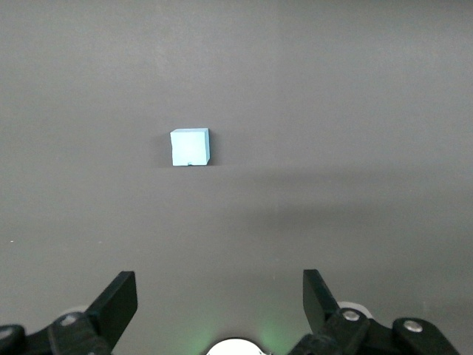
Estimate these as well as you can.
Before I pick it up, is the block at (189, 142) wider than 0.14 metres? nope
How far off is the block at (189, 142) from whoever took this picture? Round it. Its depth is about 50 centimetres.
